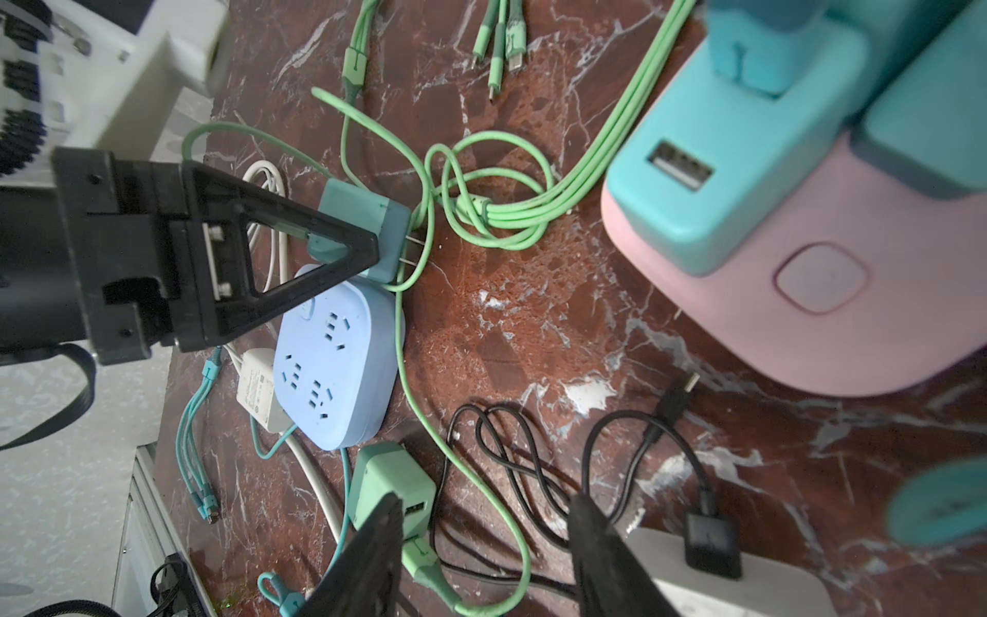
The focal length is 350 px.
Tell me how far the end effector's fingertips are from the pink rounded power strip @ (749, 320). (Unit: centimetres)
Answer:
9.1 centimetres.
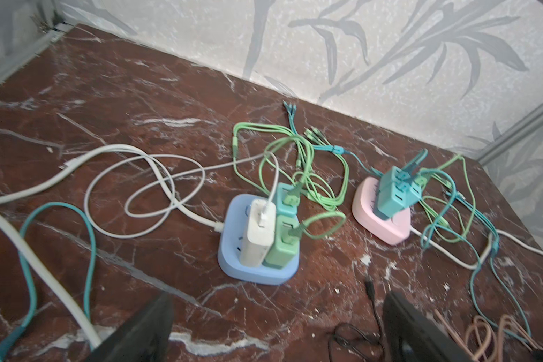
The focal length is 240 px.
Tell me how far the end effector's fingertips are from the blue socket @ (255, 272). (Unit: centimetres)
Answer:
17.7 centimetres.
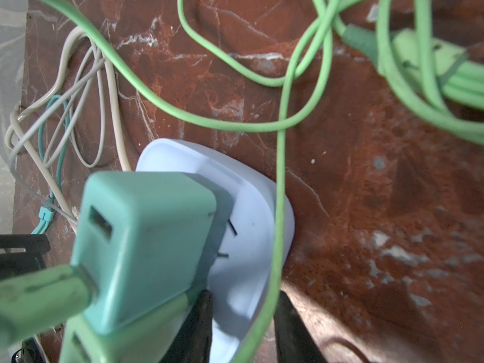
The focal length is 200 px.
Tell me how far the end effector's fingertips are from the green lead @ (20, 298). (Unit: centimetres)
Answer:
7.3 centimetres.
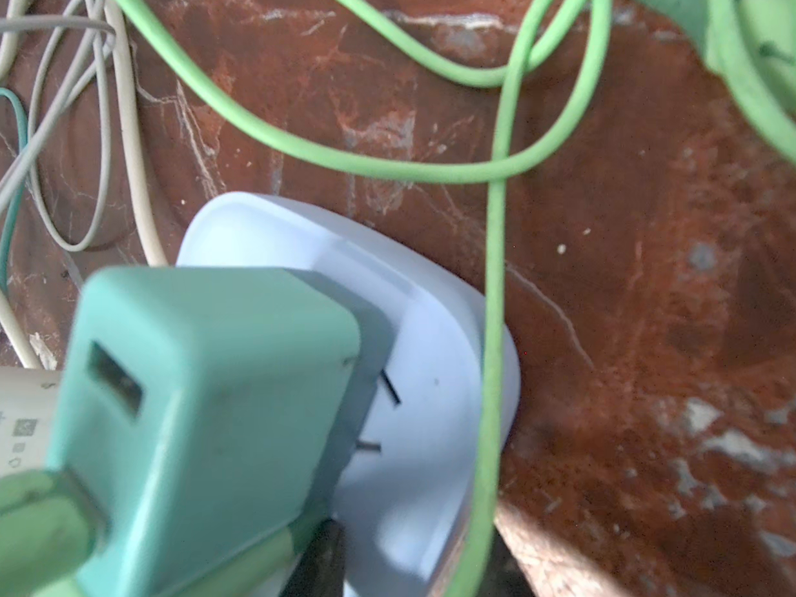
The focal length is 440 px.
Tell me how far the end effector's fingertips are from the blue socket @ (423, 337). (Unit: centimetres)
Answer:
4.3 centimetres.
